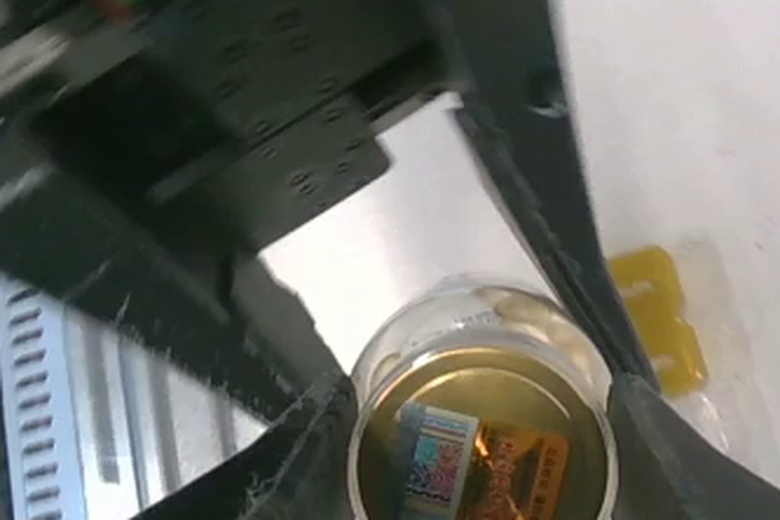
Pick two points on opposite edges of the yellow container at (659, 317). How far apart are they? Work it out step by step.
Actual size ≈ 5.8 cm
Edges: (637, 251), (684, 393)
Apparent size = √((684 − 637)² + (393 − 251)²) = 150 px
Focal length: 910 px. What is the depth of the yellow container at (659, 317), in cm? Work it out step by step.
Depth = focal length × actual size ÷ apparent size = 910 × 5.8 ÷ 150 = 35.2 cm
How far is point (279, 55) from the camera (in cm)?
15.2
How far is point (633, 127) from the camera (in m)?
0.390
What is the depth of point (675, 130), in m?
0.386
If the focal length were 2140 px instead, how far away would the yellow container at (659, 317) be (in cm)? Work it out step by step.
Depth = focal length × actual size ÷ apparent size = 2140 × 5.8 ÷ 150 = 82.7 cm
